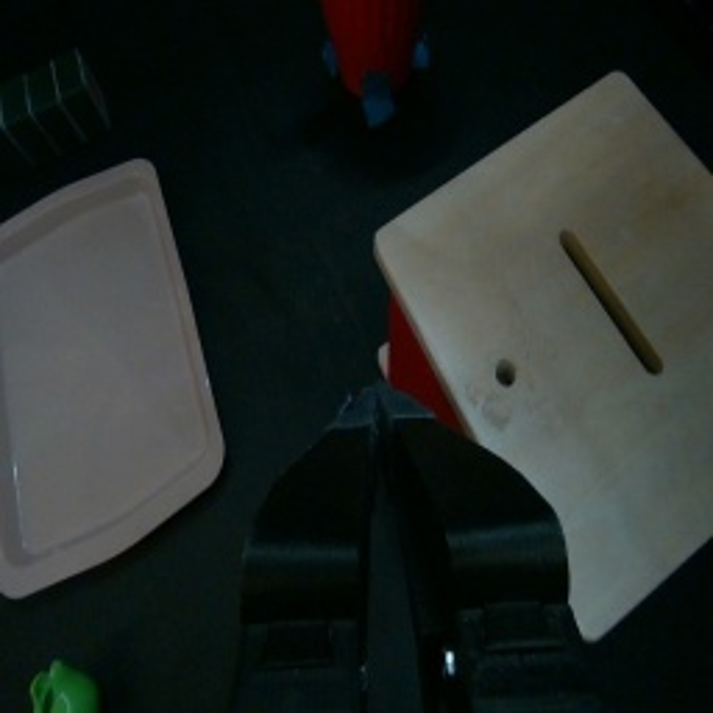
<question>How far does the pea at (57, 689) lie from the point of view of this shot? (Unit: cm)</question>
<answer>21.9 cm.</answer>
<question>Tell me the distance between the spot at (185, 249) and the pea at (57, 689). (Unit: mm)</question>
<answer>215 mm.</answer>
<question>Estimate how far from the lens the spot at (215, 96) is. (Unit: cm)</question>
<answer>37.0 cm.</answer>
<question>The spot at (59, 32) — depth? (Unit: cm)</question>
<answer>40.8 cm.</answer>
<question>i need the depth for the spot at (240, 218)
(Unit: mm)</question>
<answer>330 mm.</answer>
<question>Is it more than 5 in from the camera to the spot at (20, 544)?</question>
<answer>Yep.</answer>
